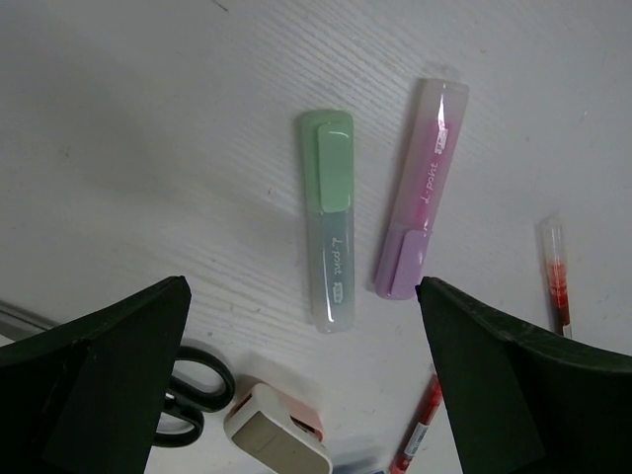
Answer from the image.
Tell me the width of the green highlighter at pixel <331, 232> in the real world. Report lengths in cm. About 2.4 centimeters across.
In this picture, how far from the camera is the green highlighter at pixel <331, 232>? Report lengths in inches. I'd estimate 7.8 inches.
